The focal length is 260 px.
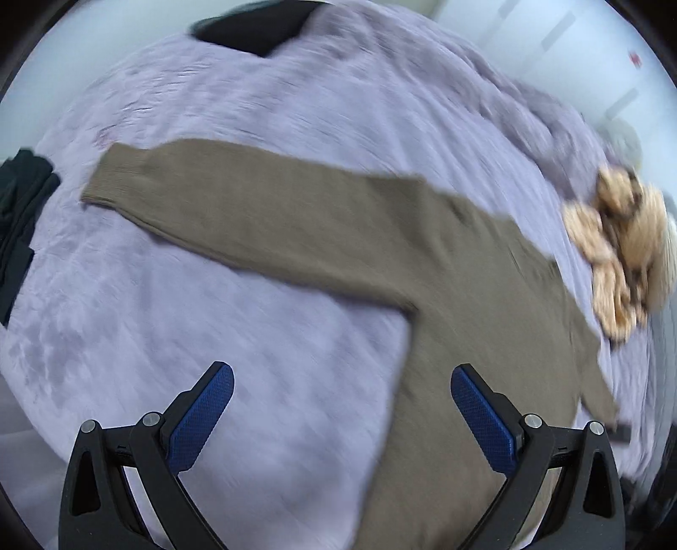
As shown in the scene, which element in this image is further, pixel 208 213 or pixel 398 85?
pixel 398 85

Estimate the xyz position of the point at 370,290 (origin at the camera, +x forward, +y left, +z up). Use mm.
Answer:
(224, -26, -2)

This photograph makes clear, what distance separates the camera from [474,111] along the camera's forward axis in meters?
0.412

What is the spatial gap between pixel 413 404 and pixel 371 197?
0.197 m

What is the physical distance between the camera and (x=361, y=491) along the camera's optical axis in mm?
171

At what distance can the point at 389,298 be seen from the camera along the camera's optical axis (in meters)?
0.227

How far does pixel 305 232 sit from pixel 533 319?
1.019 ft

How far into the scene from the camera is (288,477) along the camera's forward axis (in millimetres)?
161

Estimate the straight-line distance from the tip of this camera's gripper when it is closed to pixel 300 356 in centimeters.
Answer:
7.1

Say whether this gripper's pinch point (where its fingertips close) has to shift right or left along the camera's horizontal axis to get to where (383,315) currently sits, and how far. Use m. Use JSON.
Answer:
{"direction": "right", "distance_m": 0.038}

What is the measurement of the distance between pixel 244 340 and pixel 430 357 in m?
0.158

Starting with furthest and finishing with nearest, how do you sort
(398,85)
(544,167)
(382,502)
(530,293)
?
(544,167), (398,85), (530,293), (382,502)

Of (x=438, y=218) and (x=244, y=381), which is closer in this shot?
(x=244, y=381)

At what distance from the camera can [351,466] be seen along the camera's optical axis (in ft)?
0.581

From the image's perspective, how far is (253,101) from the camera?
0.233 metres

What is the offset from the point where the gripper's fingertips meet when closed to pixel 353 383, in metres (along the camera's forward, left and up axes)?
(0.068, -0.011, -0.041)

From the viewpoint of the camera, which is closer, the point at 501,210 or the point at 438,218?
the point at 438,218

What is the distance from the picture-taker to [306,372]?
0.627 ft

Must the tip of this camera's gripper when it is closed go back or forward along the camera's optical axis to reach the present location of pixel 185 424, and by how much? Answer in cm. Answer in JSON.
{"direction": "back", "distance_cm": 6.6}

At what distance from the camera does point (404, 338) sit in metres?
0.223

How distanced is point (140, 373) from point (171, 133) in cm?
23.7

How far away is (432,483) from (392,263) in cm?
21.2

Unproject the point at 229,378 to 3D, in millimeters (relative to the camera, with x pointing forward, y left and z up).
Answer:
(106, 50, -41)

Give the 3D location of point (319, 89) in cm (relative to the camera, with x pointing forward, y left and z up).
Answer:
(27.3, 2.8, 26.4)

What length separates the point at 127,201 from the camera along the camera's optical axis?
0.174 m

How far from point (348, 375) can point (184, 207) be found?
0.201 m

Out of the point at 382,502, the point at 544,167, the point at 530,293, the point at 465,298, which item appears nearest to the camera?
the point at 382,502
